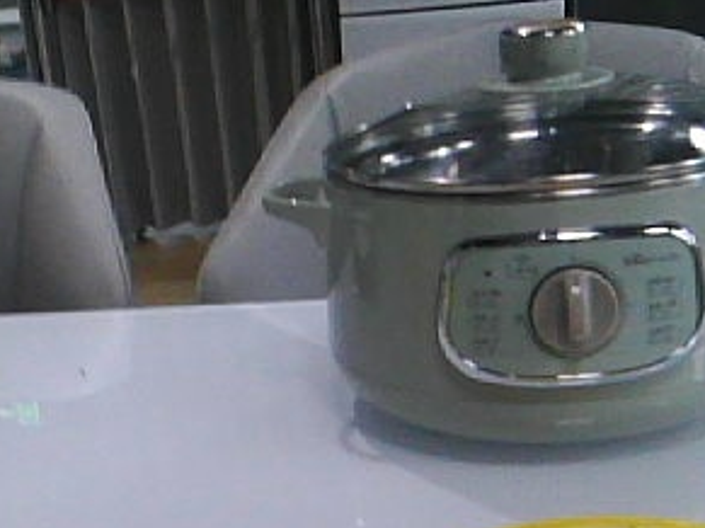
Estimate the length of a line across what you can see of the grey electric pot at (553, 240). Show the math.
Real size ≈ 20.3 cm
Opposite edges: (453, 432), (610, 73)
Size in the image = √((610 − 453)² + (432 − 73)²) = 392 px
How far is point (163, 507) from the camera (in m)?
0.608
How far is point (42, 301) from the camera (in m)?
1.006
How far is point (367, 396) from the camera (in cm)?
64.0
